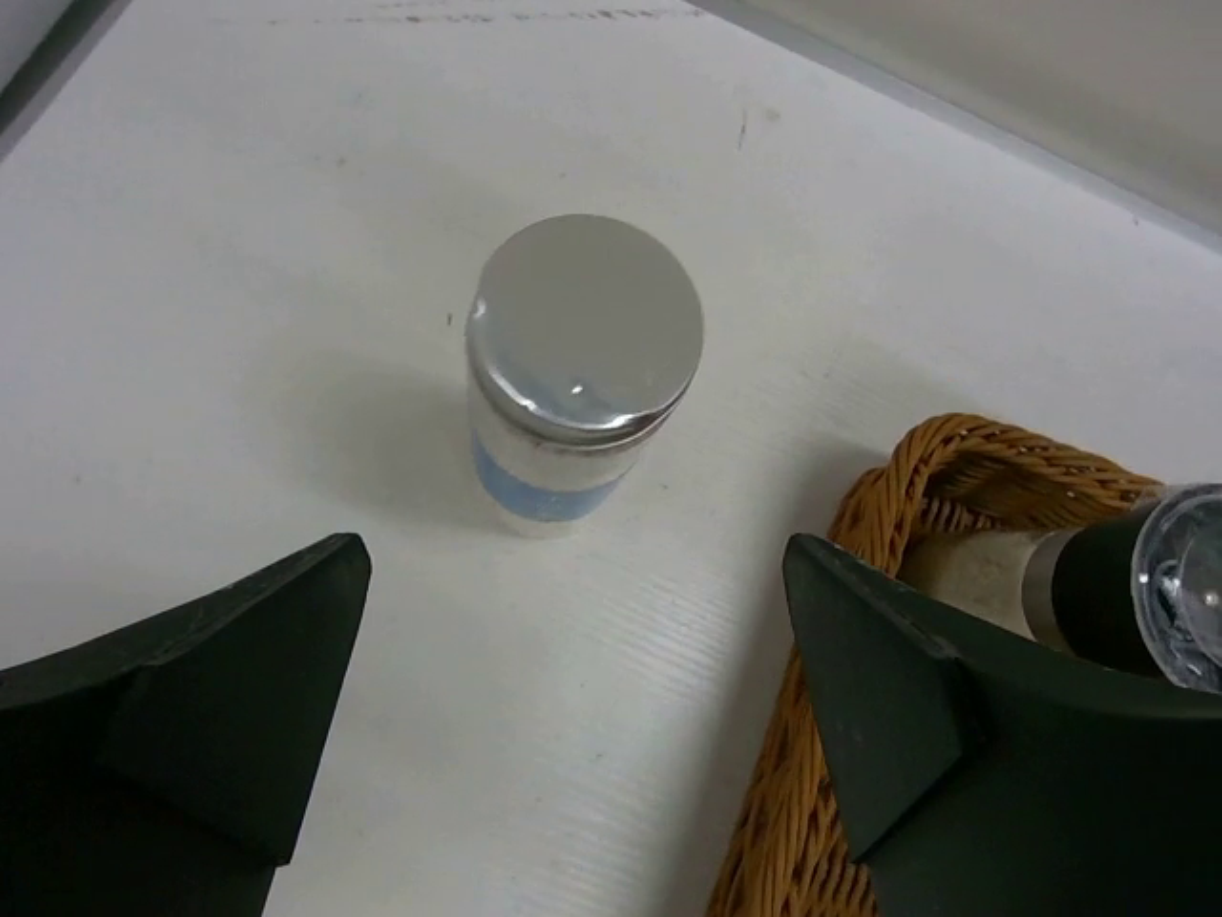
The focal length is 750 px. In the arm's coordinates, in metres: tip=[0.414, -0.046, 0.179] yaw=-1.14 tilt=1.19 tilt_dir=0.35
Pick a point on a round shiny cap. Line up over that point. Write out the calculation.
Round shiny cap: pixel (587, 323)
Where the gripper would land: (511, 626)
Offset right in the picture ≈ 0.005 m
Offset up in the picture ≈ 0.057 m
Picture right, in the arm's axes = (cos(yaw), sin(yaw)) = (cos(-1.14), sin(-1.14)) = (0.418, -0.909)
Picture up, in the arm's axes = (-sin(yaw), cos(yaw)) = (0.909, 0.418)
Move = offset right * picture right + offset up * picture up = 0.005 * (0.418, -0.909) + 0.057 * (0.909, 0.418) = (0.054, 0.019) m
Target = tip + move = (0.414, -0.046) + (0.054, 0.019) = (0.468, -0.027) m
Distance to move = sqrt(0.054^2 + 0.019^2) = 0.057 m
Lined up already (within 0.02 m)? 0.057 >= 0.02, so no
